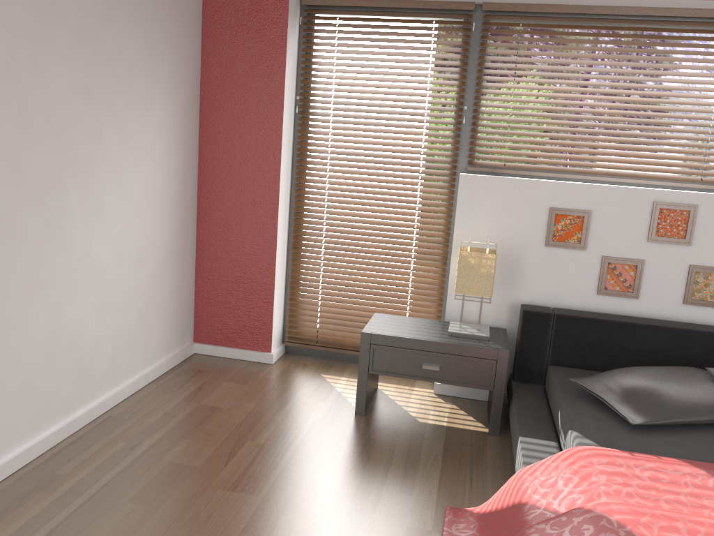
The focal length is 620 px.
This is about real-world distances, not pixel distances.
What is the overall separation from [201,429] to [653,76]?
288 centimetres

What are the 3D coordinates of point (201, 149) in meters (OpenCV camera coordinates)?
(-0.89, -0.68, 3.56)

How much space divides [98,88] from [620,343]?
104 inches

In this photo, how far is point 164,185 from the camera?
3220 mm

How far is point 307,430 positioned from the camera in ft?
9.31

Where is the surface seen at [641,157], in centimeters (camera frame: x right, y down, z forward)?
(150, -58, 326)

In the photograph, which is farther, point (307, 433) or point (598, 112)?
point (598, 112)

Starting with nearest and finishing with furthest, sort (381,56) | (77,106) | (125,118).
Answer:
(77,106), (125,118), (381,56)

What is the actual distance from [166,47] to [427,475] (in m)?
2.38

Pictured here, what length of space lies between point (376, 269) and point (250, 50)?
4.66 ft

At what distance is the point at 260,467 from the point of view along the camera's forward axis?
97.6 inches

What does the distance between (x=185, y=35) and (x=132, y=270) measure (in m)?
1.28

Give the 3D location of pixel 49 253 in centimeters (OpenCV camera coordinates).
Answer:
(-120, -6, 240)

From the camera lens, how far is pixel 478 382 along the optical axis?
2913 mm

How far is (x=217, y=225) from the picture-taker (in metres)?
3.62

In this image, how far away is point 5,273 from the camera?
7.17 feet

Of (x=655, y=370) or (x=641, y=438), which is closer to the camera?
(x=641, y=438)

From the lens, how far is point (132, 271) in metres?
3.01

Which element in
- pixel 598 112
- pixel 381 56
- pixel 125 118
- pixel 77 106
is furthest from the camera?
pixel 381 56

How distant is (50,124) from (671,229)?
281 cm

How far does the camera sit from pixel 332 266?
12.1 ft

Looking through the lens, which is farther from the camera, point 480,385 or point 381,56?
point 381,56

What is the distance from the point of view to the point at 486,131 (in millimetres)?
3405
